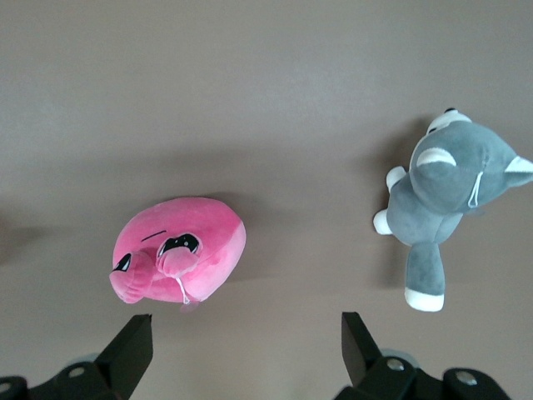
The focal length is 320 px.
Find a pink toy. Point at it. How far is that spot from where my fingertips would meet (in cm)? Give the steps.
Where the fingertips would meet: pixel (247, 318), depth ≈ 16.4 cm
Pink toy: pixel (180, 247), depth ≈ 34.9 cm
Ahead = object depth - fingertip depth = 34.9 - 16.4 = 18.5 cm
Right of the fingertips ≈ -8.5 cm
Down from the fingertips ≈ -0.9 cm
Distance = √(ahead² + right² + down²) = √(18.5² + (-8.5)² + (-0.9)²) = 20.4 cm
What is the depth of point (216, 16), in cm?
45.7
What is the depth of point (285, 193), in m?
0.520
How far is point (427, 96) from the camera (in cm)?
48.5
